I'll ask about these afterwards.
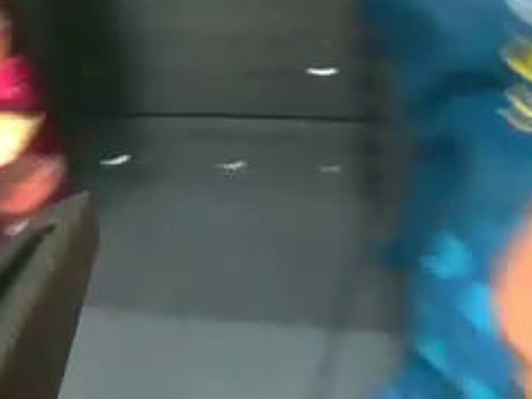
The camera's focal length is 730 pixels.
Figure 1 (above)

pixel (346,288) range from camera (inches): 17
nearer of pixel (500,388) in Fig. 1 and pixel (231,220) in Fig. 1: pixel (500,388) in Fig. 1
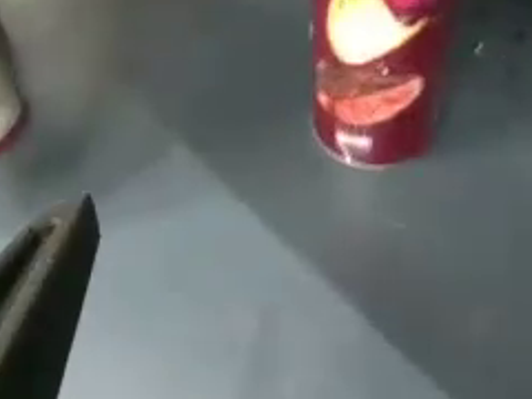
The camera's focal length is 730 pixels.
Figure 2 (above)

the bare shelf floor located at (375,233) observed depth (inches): 14
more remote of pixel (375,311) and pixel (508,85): pixel (508,85)
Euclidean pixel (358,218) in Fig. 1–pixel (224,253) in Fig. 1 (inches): 4
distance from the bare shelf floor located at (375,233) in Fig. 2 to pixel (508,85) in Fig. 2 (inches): 5
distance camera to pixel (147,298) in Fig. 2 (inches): 13
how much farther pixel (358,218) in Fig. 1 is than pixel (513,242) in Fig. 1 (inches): 7
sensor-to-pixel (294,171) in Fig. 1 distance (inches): 21
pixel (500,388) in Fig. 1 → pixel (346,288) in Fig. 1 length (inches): 5
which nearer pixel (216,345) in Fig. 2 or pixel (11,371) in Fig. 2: pixel (11,371) in Fig. 2
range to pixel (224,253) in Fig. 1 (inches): 18
